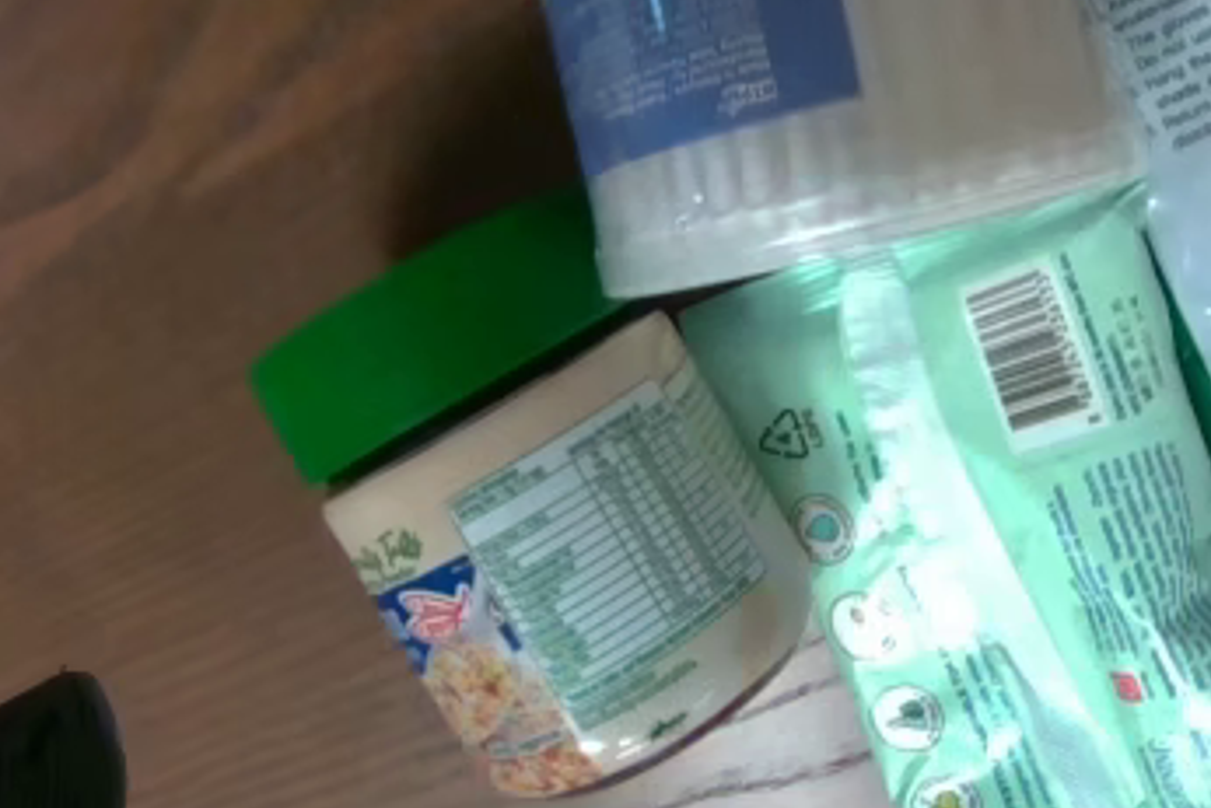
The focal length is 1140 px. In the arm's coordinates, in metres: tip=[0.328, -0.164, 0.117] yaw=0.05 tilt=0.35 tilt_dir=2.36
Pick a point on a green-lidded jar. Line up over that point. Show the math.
Green-lidded jar: at (558, 526)
Spot straight below the gripper: (825, 447)
Error right in the picture ≈ -0.033 m
Error up in the picture ≈ -0.002 m
Picture right, in the arm's axes = (cos(yaw), sin(yaw)) = (cos(0.05), sin(0.05)) = (0.999, 0.050)
Picture up, in the arm's axes = (-sin(yaw), cos(yaw)) = (-0.050, 0.999)
Move = error right * picture right + error up * picture up = -0.033 * (0.999, 0.050) + (-0.002) * (-0.050, 0.999) = (-0.033, -0.004) m
Goal = tip + move = (0.328, -0.164) + (-0.033, -0.004) = (0.295, -0.168) m
Length of the move = sqrt((-0.033)^2 + (-0.004)^2) = 0.033 m
Already lined up (within 0.02 m)? 0.033 >= 0.02, so no
